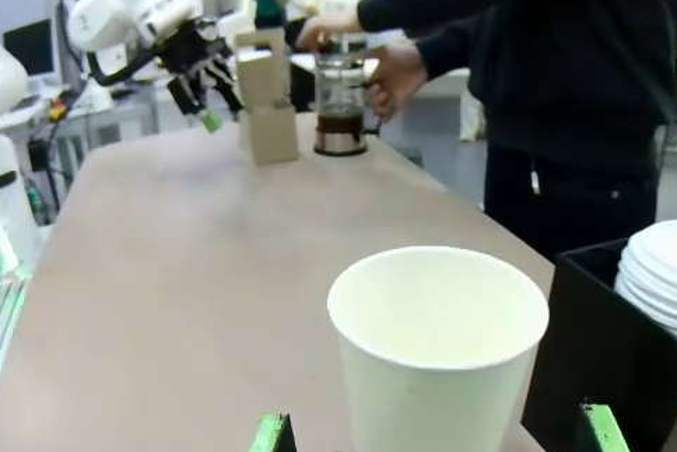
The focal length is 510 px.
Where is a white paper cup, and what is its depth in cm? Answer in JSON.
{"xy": [441, 325], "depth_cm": 25.6}
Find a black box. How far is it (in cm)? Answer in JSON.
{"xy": [674, 395], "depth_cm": 23.0}
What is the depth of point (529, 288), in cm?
21.8
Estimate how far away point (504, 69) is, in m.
0.650
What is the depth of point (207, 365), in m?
0.407
